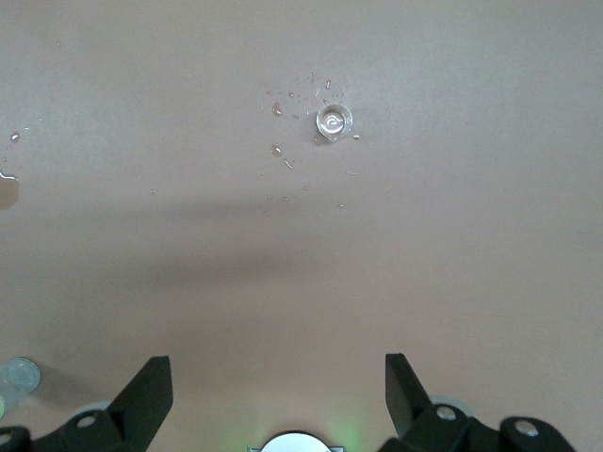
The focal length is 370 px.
Judging by eye, the point at column 551, row 248 is 24.1 in from the camera.
Judging by eye, the point at column 436, row 417 is 4.0 in from the camera.
Judging by eye, the point at column 545, row 364 is 26.1 in from the camera.
